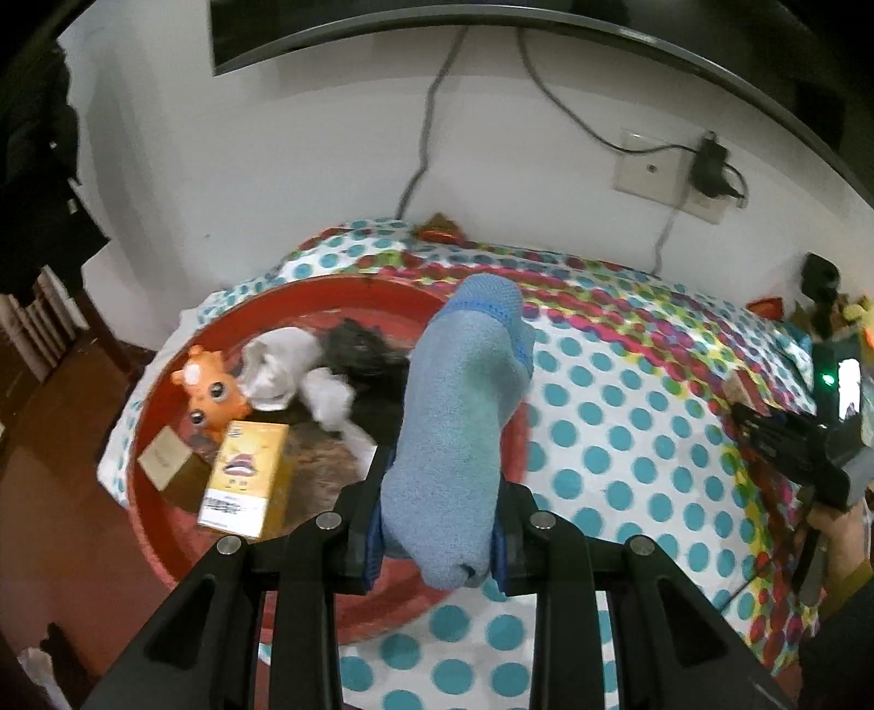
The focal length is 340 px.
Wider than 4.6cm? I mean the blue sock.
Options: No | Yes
No

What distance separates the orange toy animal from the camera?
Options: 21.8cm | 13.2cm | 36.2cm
21.8cm

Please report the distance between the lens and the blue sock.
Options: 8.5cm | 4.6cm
8.5cm

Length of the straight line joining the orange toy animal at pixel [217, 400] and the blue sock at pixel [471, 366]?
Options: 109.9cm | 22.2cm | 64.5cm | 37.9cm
22.2cm

